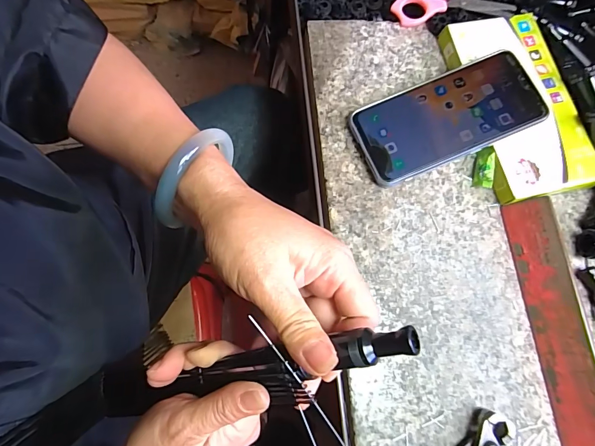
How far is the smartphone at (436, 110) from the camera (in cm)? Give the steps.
Edge pixels: (363, 152), (533, 82)
Actual span across the view ≈ 16.2 cm
Span in the image = √((533 − 363)² + (152 − 82)²) = 184 px
Focal length ≈ 360 px
Depth = focal length × actual span ÷ span in the image = 360 × 16.2 ÷ 184 = 31.7 cm
